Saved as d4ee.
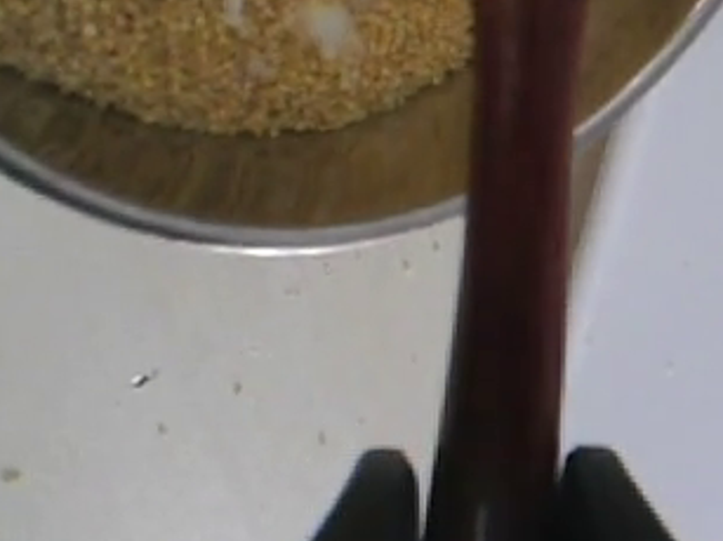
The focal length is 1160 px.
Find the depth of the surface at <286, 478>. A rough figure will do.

27 cm

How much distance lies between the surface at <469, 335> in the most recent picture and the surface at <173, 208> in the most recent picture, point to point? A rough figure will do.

5 cm

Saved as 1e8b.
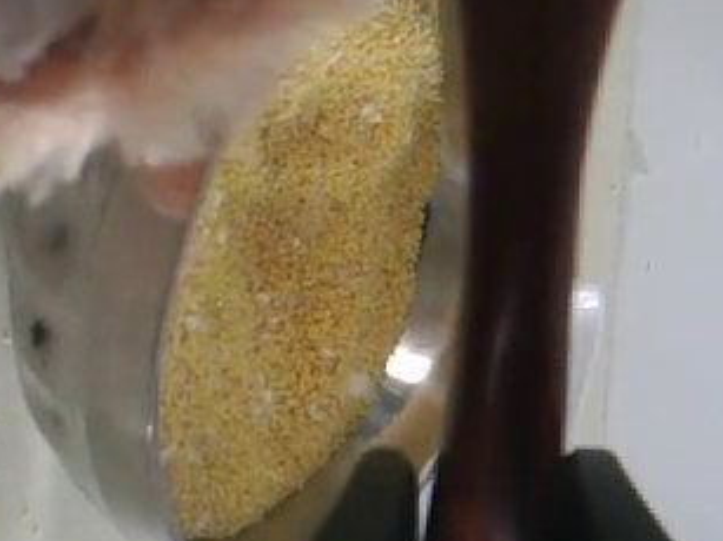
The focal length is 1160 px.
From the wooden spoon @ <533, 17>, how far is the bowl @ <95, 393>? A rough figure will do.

13 cm

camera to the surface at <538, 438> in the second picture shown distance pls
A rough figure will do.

11 cm

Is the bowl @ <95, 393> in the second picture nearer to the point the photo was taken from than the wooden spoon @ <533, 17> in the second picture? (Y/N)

N

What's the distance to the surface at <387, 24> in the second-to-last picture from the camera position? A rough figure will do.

17 cm

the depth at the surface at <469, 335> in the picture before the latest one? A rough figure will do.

10 cm

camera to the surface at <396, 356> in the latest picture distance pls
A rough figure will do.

30 cm

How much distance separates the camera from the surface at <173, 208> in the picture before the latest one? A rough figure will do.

14 cm

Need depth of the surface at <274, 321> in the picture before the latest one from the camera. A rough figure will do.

24 cm

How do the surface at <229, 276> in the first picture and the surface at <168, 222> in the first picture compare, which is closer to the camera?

The surface at <168, 222> in the first picture

